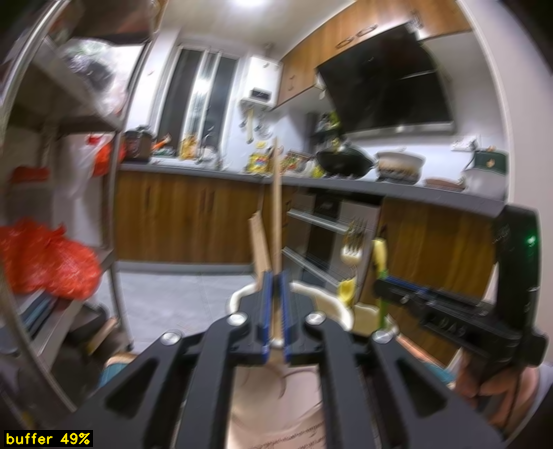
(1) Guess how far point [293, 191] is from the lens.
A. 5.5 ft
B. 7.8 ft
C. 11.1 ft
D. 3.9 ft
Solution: D. 3.9 ft
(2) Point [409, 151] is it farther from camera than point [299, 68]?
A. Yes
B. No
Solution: B. No
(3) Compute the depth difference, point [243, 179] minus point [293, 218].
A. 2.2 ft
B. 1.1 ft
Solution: B. 1.1 ft
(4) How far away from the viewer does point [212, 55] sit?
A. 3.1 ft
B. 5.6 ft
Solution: B. 5.6 ft
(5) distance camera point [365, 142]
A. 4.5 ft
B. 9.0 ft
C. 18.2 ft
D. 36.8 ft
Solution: A. 4.5 ft
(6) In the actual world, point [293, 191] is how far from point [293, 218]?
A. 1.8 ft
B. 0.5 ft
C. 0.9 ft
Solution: B. 0.5 ft
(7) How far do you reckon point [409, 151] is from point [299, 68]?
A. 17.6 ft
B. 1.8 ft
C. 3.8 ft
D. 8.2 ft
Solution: C. 3.8 ft
